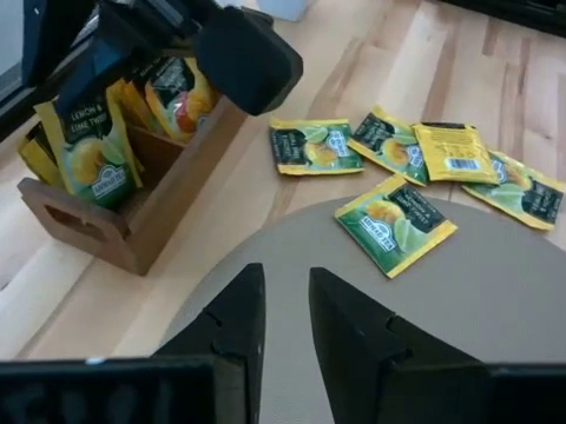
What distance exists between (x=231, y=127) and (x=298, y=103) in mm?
85

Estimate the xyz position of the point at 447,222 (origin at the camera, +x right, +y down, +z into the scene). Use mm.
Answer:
(130, 8, 312)

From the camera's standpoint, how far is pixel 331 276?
99mm

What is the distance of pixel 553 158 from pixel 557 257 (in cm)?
11.5

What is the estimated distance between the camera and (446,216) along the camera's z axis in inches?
12.62

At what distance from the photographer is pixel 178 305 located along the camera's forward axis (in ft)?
0.82

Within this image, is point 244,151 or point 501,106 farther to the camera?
point 501,106

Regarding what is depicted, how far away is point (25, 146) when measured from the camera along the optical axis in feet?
0.69

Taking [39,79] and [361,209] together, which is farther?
[361,209]

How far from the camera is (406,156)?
0.35 metres

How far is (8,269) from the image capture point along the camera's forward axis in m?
0.25

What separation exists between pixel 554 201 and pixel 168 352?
1.237 feet

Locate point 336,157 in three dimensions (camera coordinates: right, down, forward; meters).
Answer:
(0.045, -0.047, 0.334)

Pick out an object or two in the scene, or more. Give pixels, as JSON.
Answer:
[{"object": "small brown wooden tray", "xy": [142, 193]}]

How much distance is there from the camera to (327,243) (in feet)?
0.96

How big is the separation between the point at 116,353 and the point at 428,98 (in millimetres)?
370

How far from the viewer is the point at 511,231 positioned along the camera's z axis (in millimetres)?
321

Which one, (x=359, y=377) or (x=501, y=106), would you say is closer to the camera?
(x=359, y=377)
